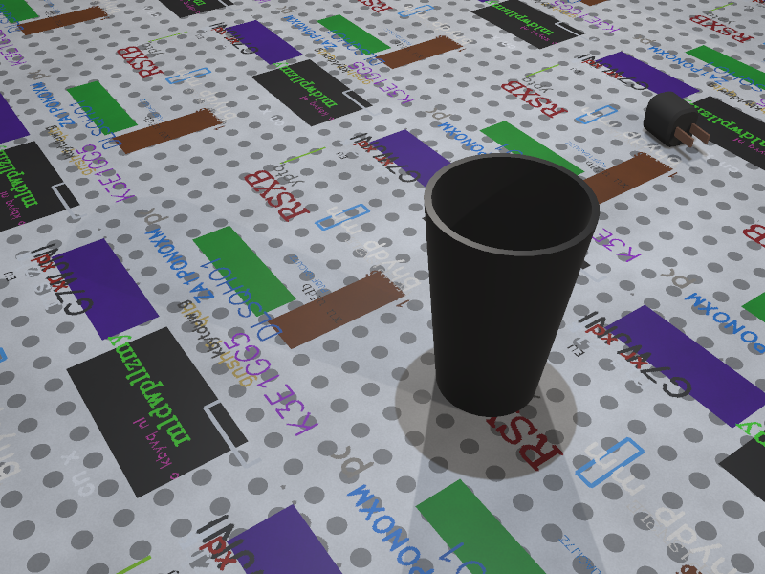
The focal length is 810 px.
Prompt: How wide do my fingers need to spread to hold the cup? I need it in cm. Leave out the unit.
Response: 6.0

Prompt: Which is closer: the cup, the plug?
Response: cup

Prompt: Find the distance between the plug at pixel (673, 121) and the cup at pixel (498, 288). I need it in cm. Leave out the unit.
Response: 28.5

Prompt: How long is the cup physically? I need it in cm. Leave out the unit.
Response: 11.5

